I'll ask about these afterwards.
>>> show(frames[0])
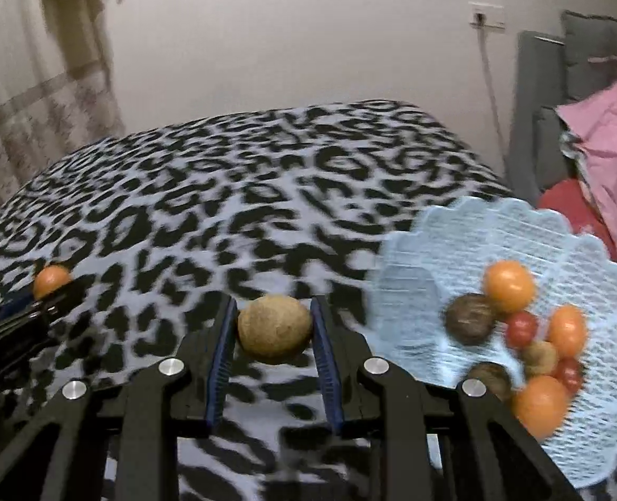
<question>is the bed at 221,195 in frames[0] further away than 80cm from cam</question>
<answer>No</answer>
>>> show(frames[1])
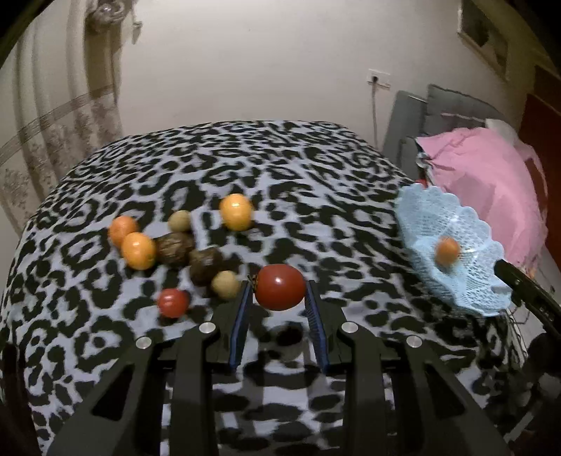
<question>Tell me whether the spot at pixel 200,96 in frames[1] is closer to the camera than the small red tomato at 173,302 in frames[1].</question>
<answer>No</answer>
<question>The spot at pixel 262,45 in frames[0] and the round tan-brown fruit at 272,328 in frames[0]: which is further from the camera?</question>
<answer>The spot at pixel 262,45 in frames[0].</answer>
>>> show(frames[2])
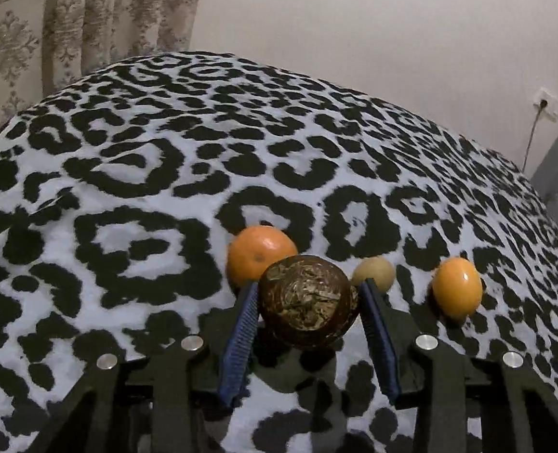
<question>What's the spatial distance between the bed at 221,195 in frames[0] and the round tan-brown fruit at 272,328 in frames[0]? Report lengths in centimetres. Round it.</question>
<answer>Just about 26cm.</answer>
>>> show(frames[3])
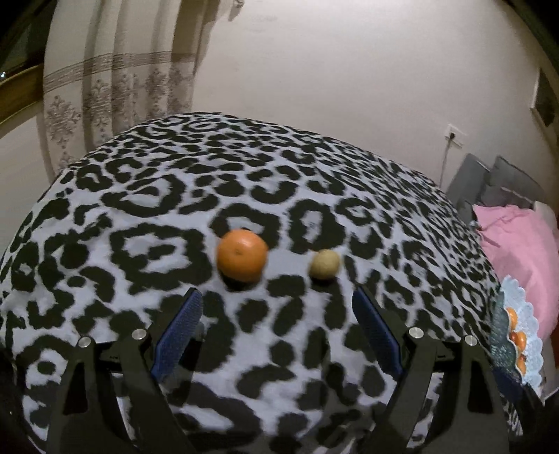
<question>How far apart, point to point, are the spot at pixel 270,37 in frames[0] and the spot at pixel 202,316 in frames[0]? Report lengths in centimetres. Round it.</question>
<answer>About 110cm, straight-line.</answer>
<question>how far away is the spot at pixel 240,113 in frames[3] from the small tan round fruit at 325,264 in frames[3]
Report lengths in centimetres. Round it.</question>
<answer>Roughly 110cm.</answer>
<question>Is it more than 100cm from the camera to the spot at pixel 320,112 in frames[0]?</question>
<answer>No</answer>
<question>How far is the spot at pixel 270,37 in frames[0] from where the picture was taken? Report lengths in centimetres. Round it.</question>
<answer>Looks like 97cm.</answer>
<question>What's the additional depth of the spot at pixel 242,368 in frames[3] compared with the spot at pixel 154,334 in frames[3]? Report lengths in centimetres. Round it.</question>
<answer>by 5cm</answer>
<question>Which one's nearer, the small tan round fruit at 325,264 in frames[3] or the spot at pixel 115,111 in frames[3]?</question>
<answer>the small tan round fruit at 325,264 in frames[3]</answer>
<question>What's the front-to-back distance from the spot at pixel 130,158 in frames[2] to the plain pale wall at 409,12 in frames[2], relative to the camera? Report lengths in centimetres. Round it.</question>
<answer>About 58cm.</answer>
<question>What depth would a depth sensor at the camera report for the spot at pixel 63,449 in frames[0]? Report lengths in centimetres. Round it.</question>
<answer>4cm.</answer>
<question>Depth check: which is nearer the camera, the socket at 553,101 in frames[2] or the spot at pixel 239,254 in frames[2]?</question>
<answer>The spot at pixel 239,254 in frames[2], by the look of it.</answer>
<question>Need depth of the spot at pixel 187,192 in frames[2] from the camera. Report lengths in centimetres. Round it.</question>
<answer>Roughly 20cm from the viewpoint.</answer>
